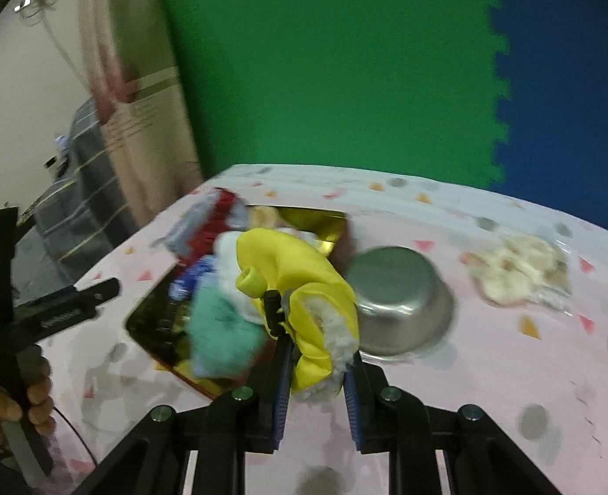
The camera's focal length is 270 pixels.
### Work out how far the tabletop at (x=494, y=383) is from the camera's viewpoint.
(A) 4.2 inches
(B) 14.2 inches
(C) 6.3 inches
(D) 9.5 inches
(C)

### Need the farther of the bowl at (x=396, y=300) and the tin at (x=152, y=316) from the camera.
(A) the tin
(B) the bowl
(A)

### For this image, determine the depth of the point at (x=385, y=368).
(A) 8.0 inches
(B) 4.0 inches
(A)

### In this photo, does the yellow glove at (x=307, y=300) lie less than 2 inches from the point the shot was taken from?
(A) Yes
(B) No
(B)

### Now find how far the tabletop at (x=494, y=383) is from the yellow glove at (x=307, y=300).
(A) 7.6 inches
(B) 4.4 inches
(A)

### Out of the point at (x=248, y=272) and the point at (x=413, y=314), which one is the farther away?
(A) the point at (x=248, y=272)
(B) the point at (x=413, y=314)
(B)

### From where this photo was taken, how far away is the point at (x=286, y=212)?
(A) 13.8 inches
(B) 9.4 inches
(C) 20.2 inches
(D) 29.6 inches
(A)

